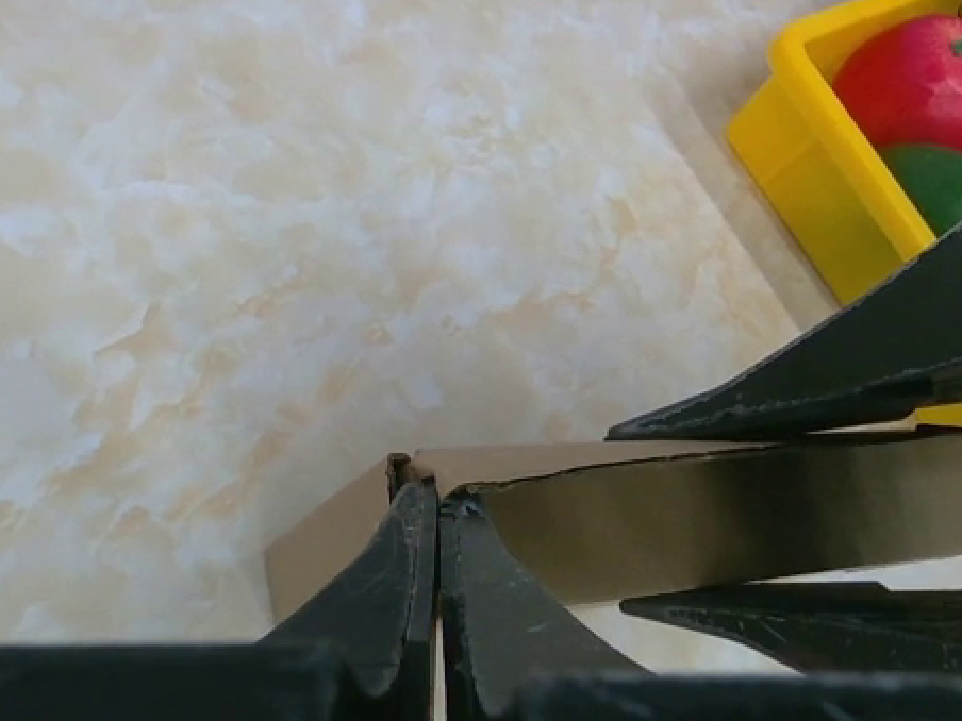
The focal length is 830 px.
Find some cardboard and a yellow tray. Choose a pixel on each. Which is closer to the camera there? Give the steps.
Cardboard: pixel (648, 515), depth ≈ 16.6 cm
Yellow tray: pixel (799, 143), depth ≈ 37.5 cm
Depths: 16.6 < 37.5
Closer: cardboard
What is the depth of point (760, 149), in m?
0.398
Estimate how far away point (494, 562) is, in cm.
10.5
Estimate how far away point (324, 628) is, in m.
0.085
